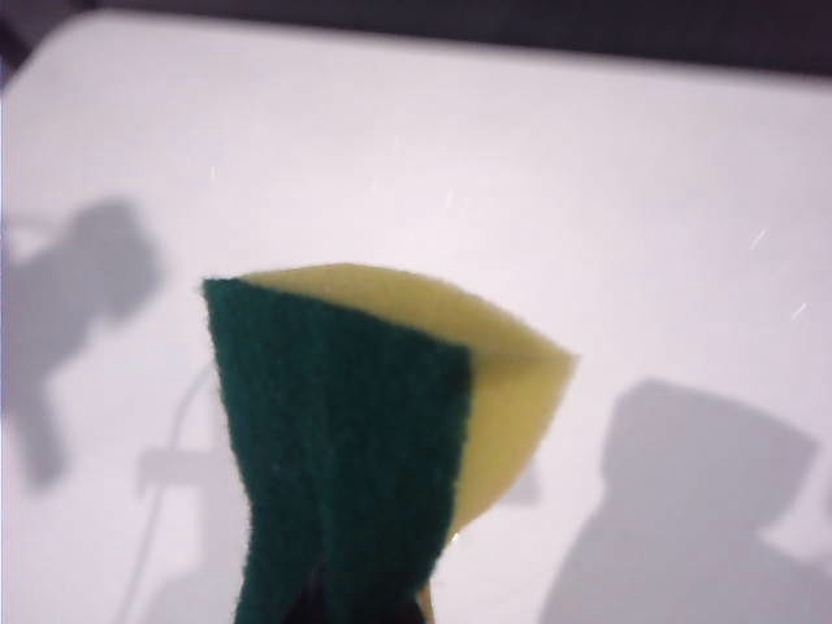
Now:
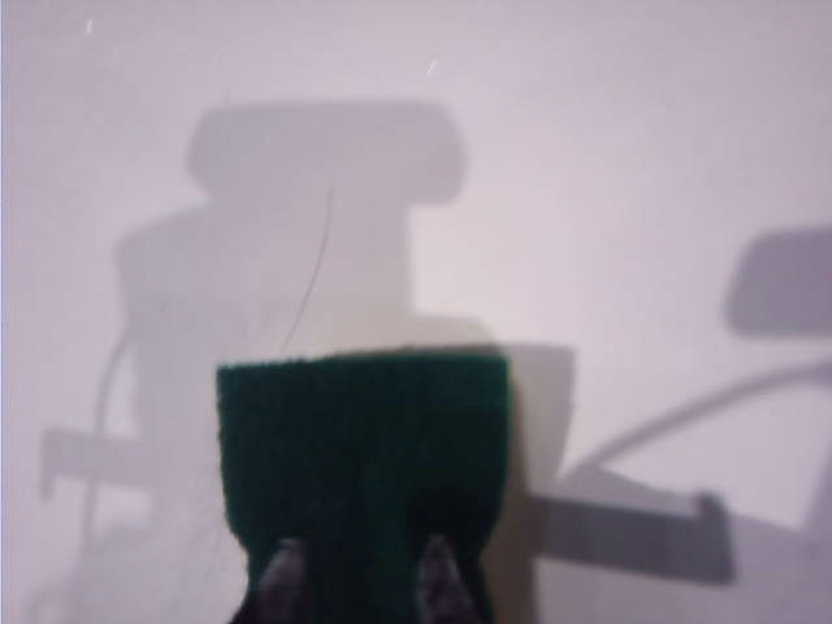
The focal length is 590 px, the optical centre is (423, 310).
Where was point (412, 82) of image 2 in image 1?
[396, 258]
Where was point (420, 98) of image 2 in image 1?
[399, 266]
